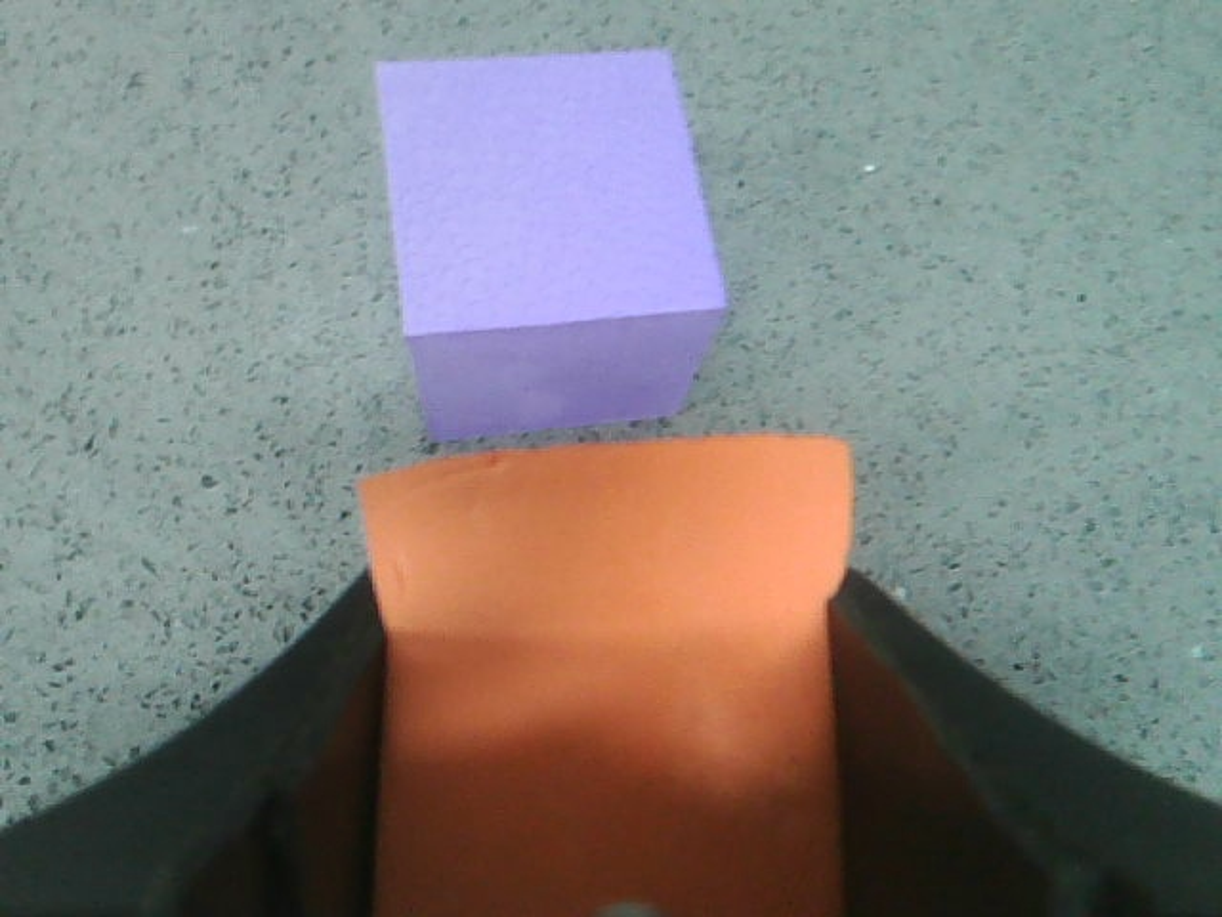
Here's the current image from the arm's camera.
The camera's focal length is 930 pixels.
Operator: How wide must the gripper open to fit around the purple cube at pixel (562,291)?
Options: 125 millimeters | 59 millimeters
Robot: 59 millimeters
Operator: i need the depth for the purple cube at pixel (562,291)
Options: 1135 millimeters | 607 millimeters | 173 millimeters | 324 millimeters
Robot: 173 millimeters
